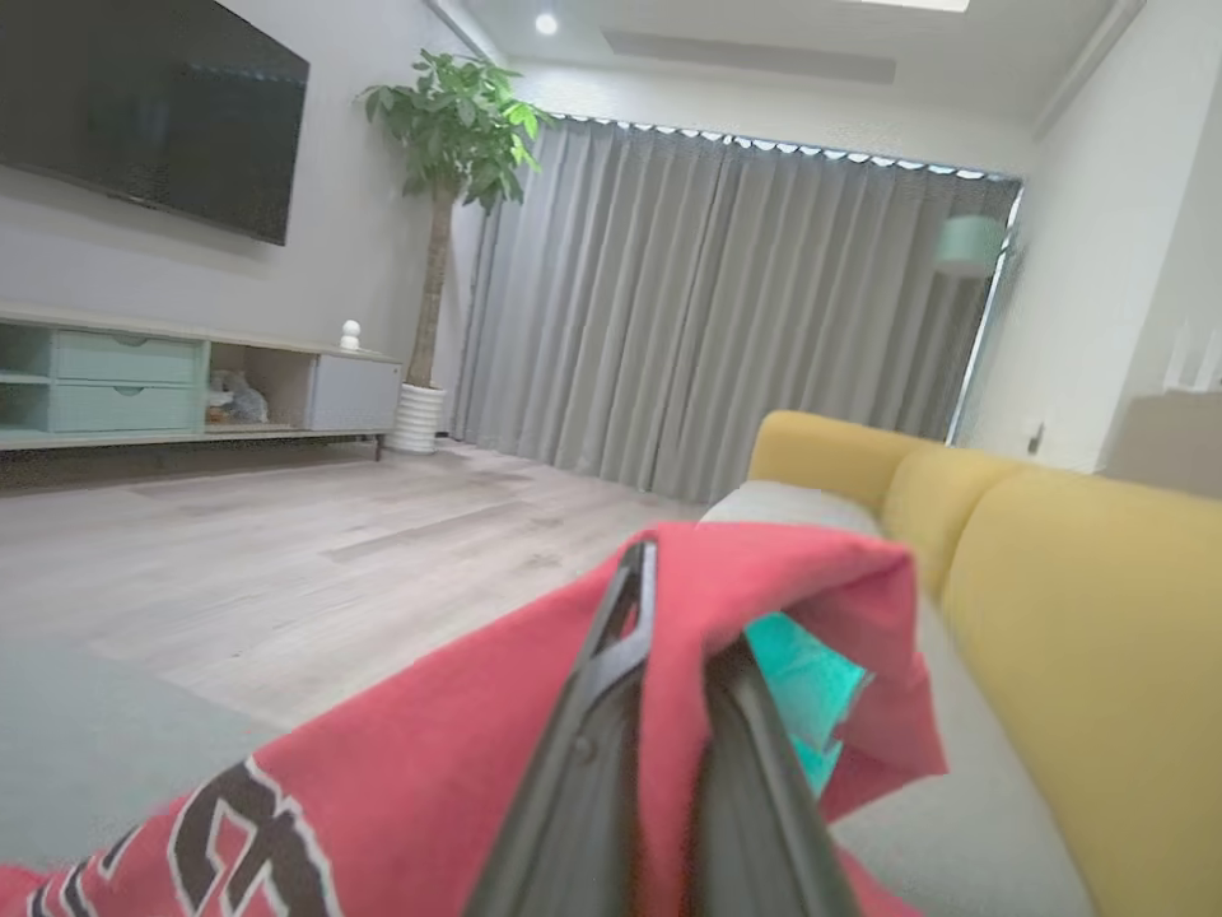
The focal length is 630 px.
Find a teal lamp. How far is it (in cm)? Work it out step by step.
Pixel: (971, 233)
Opposite edges: (940, 239), (999, 254)
Size in the image = √((999 - 940)² + (254 - 239)²) = 61 px
Real size ≈ 25.9 cm
Depth = focal length · real size / size in the image = 630 · 25.9 / 61 = 267.5 cm
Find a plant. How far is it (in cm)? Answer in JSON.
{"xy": [462, 125], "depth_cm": 288.2}
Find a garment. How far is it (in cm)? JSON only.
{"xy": [344, 825], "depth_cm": 12.0}
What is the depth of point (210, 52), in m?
2.00
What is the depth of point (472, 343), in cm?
396.0
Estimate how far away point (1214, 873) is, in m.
0.44
